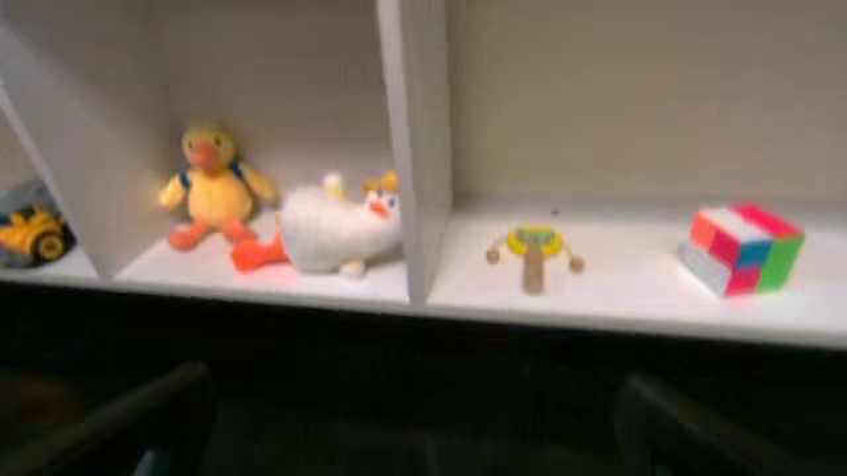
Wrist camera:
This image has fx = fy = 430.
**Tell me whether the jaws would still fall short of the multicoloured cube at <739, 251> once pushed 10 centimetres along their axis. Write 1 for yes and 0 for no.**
1

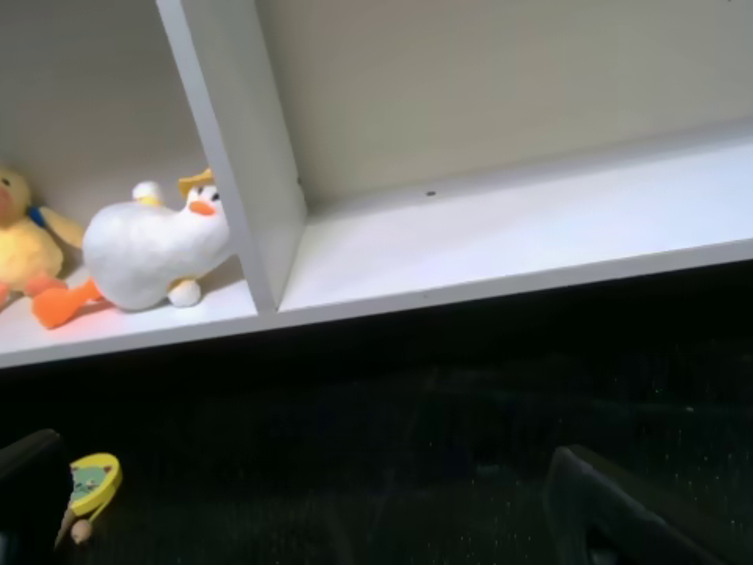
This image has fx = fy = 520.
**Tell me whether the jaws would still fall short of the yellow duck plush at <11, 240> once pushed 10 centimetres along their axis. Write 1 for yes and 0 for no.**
1

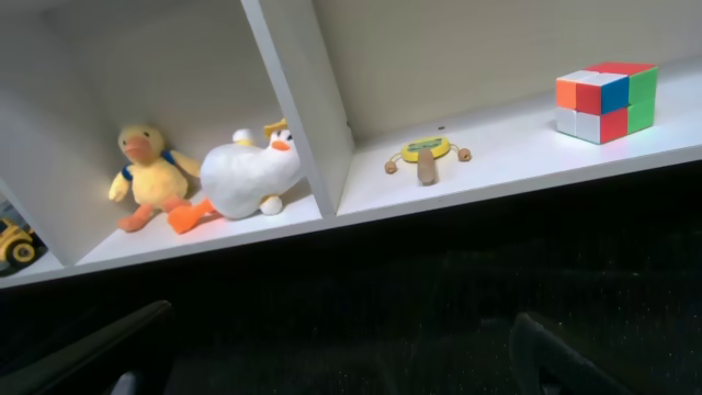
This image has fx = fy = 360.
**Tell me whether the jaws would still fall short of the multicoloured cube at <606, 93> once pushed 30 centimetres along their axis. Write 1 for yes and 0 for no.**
0

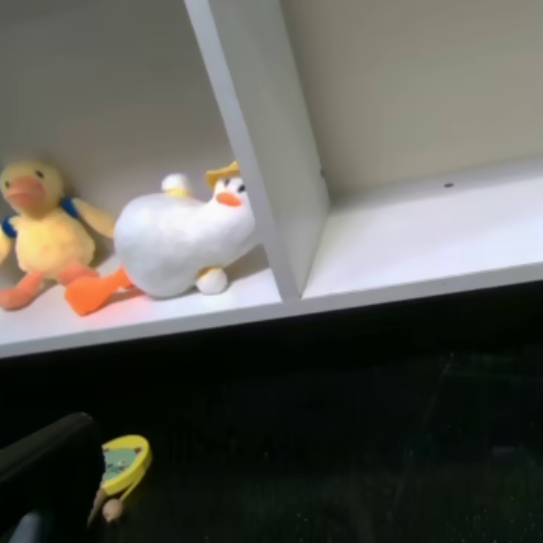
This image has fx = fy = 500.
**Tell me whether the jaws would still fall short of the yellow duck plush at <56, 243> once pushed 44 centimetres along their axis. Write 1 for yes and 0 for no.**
0

